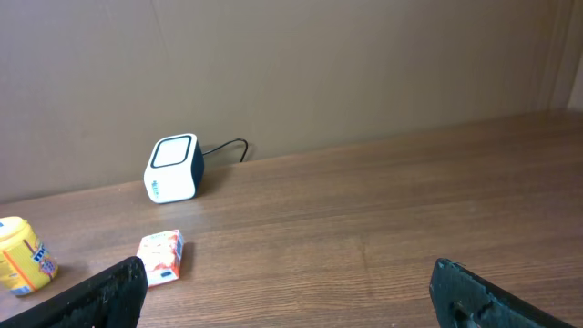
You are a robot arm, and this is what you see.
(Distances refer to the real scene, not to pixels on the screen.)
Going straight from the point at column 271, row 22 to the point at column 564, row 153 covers 524 millimeters.
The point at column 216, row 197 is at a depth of 530 millimeters.
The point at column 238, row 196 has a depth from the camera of 518 millimeters.
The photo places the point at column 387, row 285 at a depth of 299 millimeters.
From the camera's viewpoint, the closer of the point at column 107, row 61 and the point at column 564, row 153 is the point at column 564, row 153.
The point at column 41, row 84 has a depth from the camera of 590 millimeters.
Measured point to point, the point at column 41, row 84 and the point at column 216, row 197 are 434 millimeters apart.
